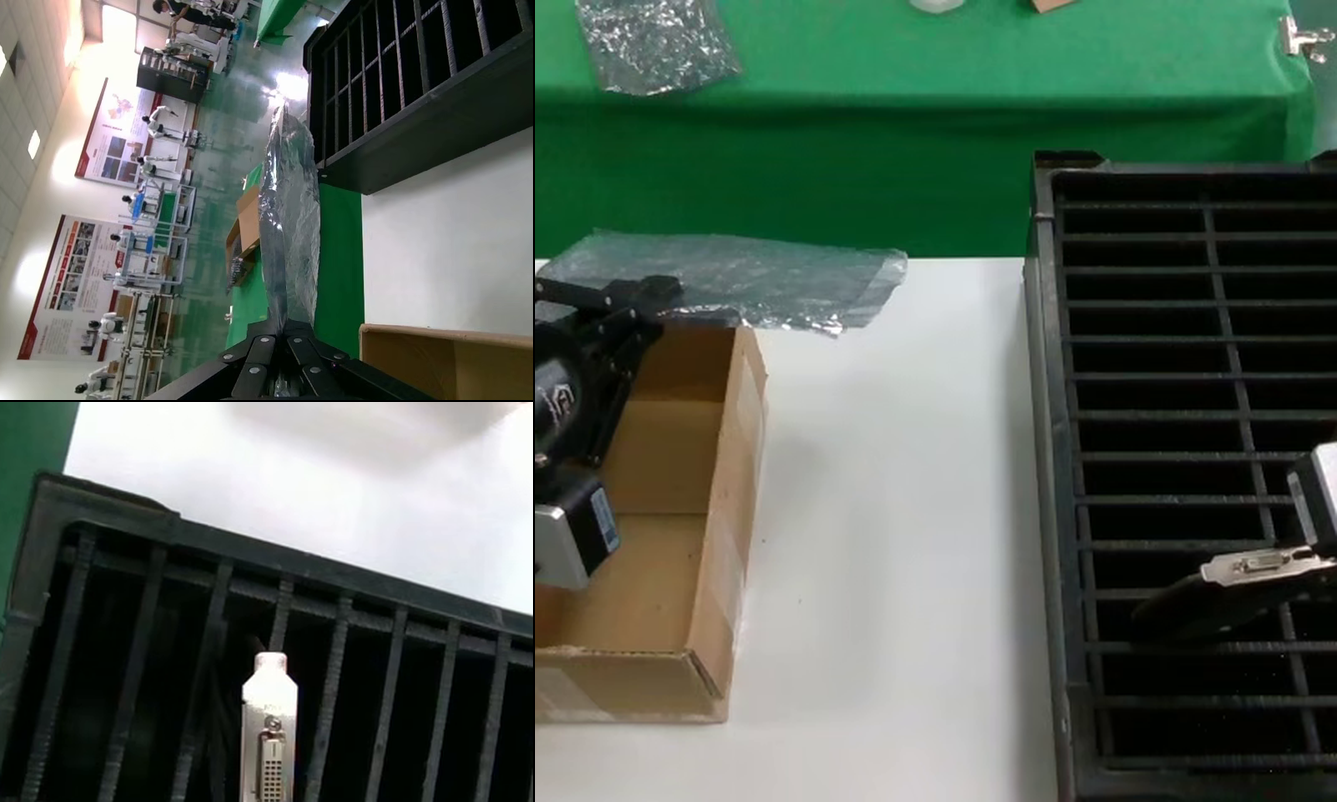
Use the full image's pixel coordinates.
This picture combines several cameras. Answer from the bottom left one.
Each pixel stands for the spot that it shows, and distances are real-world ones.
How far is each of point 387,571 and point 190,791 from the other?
0.906ft

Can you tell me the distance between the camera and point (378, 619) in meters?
0.350

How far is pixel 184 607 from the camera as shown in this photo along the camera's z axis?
0.396 metres

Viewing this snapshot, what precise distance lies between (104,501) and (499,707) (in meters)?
0.282

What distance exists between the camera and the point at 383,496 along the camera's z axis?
50.9 cm

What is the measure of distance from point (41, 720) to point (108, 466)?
0.221 meters

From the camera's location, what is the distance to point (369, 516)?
502mm

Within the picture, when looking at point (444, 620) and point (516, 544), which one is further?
point (516, 544)

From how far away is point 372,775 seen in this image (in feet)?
1.122

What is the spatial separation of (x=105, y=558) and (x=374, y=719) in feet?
0.633

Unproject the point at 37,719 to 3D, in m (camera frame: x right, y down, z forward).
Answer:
(-0.125, 0.064, 0.294)

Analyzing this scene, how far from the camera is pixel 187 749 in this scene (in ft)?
1.033

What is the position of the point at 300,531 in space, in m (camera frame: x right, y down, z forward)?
(0.029, -0.060, 0.481)

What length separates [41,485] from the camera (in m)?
0.278

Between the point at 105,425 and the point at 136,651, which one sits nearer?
the point at 136,651

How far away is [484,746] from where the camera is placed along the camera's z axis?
36.8cm
